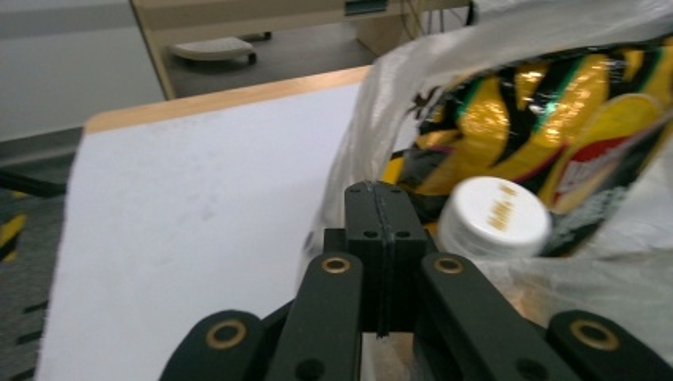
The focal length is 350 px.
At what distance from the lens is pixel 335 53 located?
78.80 inches

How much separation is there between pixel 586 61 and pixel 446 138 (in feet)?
0.203

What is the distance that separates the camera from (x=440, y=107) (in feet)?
0.424

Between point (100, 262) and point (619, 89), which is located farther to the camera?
point (100, 262)

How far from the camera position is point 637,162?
0.517 ft

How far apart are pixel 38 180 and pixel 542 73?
4.769 ft

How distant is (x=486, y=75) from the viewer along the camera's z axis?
12.7 cm

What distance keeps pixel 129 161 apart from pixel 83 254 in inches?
4.81

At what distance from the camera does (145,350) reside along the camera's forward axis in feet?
0.773

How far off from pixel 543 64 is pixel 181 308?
27.1cm

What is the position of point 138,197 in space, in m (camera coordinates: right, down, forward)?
(-0.195, 0.007, 0.337)

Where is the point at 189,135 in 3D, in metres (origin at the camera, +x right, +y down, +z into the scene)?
(-0.176, -0.065, 0.409)

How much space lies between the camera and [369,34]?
78.56 inches

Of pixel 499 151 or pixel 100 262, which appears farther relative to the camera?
pixel 100 262

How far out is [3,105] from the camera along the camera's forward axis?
3.801ft

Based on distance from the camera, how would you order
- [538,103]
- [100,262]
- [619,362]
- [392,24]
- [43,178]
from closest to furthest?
1. [619,362]
2. [538,103]
3. [100,262]
4. [43,178]
5. [392,24]

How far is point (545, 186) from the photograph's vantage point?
5.52 inches
